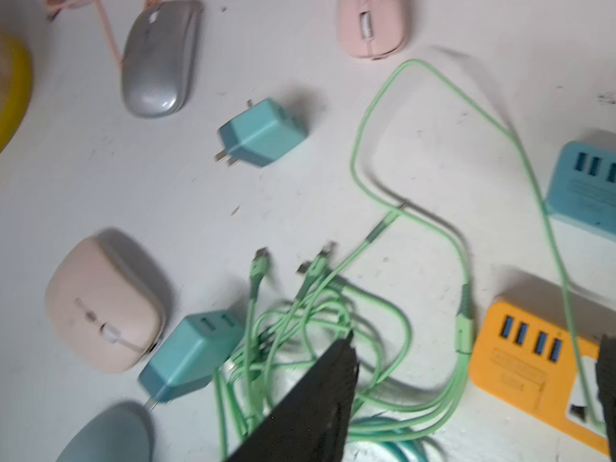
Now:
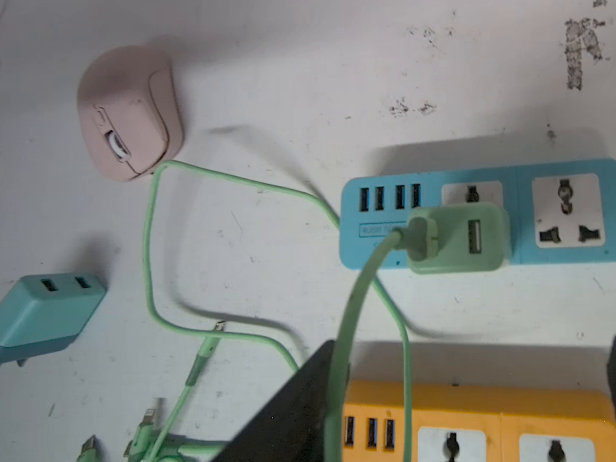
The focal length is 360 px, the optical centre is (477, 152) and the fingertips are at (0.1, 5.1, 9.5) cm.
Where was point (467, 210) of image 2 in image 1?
out of view
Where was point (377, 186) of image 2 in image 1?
[595, 155]
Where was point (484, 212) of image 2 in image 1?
out of view
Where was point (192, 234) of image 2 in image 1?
[395, 123]
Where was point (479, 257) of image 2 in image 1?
out of view
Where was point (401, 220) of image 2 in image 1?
[608, 190]
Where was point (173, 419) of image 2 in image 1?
[346, 262]
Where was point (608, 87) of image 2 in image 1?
out of view
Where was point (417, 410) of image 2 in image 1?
[582, 341]
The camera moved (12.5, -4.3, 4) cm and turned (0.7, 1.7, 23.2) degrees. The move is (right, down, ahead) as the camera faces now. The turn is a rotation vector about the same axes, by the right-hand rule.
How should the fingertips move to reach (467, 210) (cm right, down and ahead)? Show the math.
Match in image 1: out of view, so can't triangulate
Estimated depth ≈ 14.6 cm
Right of the camera ≈ -0.4 cm
Down from the camera ≈ 2.2 cm
Offset = (right, down, depth) - fingertips = (-0.4, 2.2, 14.6) - (0.1, 5.1, 9.5) = (-0.5, -2.9, 5.1) cm
Is that point where the fingertips would close? no
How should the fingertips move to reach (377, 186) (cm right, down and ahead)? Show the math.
Match in image 1: (595, 155)
Lens distortion: small
With the camera's turn undone = (595, 155) rotated by (-0.7, -1.7, -23.2) degrees = (576, 115)
Parallax in x = 576 - 377 = 199 px
Pixels from centre = 576 - 477 = 99 px
Depth = (focal length × move right - pixels from centre × move ahead) / parallax = (360 × 12.5 - 99 × 4) / 199 = (4500 - 396) / 199 = 4104 / 199 = 20.6 cm
Right of the camera ≈ -5.8 cm
Down from the camera ≈ 1.8 cm
Offset = (right, down, depth) - fingertips = (-5.8, 1.8, 20.6) - (0.1, 5.1, 9.5) = (-5.9, -3.3, 11.1) cm
Is that point where the fingertips would close? no
